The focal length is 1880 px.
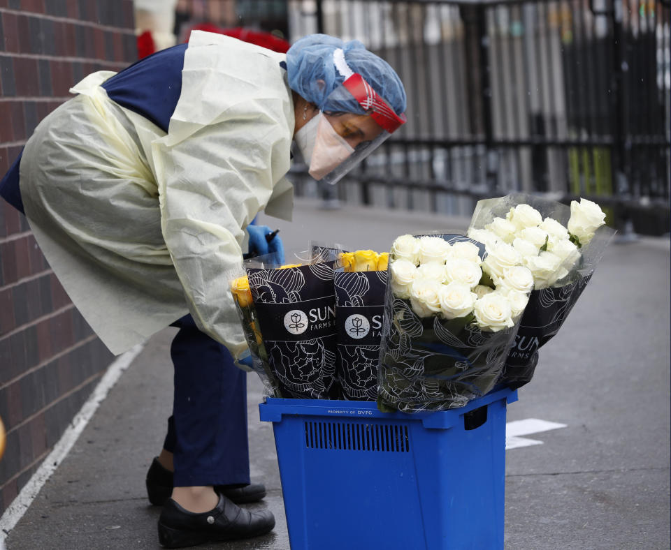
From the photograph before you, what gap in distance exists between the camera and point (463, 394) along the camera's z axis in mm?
4087

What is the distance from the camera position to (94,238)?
5521 millimetres

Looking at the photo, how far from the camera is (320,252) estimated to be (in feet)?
15.9

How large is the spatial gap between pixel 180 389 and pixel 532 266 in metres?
1.98

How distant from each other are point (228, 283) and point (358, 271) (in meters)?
0.39

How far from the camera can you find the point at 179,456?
570cm

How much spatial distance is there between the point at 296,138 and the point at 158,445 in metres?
2.30

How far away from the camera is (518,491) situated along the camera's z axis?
6569mm

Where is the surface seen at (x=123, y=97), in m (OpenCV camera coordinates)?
(-0.62, -0.52, 5.44)

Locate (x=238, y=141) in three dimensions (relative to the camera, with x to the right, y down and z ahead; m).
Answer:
(-0.26, -0.35, 4.97)

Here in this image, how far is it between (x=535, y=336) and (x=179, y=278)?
136 centimetres

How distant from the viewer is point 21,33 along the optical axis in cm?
698

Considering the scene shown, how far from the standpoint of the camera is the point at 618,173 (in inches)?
562

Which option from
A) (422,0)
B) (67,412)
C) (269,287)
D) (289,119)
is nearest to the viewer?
(269,287)

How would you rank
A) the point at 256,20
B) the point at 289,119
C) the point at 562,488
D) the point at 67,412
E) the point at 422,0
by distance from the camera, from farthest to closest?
1. the point at 256,20
2. the point at 422,0
3. the point at 67,412
4. the point at 562,488
5. the point at 289,119

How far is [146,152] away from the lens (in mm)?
5319

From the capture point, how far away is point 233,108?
4967 mm

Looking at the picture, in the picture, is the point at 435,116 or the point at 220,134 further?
the point at 435,116

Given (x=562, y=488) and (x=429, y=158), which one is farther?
(x=429, y=158)

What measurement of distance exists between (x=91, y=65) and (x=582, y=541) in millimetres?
3923

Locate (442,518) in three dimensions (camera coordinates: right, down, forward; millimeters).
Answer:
(239, 547, 4205)

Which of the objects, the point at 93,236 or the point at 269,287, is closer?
the point at 269,287

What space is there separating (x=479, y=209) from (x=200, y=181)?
0.71 metres
